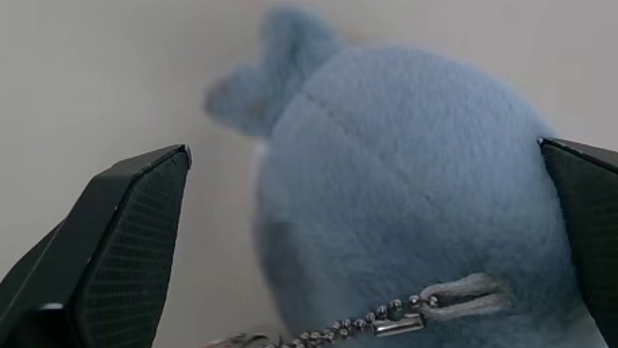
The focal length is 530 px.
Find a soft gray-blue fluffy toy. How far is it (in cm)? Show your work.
Location: (404, 182)
Edge pixels: (265, 269), (545, 171)
Size in the image = sqrt((545 - 265)^2 + (269 - 171)^2) = 297 px
Real size ≈ 5.5 cm
Depth = focal length * real size / size in the image = 530 * 5.5 / 297 = 9.8 cm
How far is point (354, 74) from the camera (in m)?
0.104
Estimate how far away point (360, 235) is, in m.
0.091
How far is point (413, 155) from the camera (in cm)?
9.2
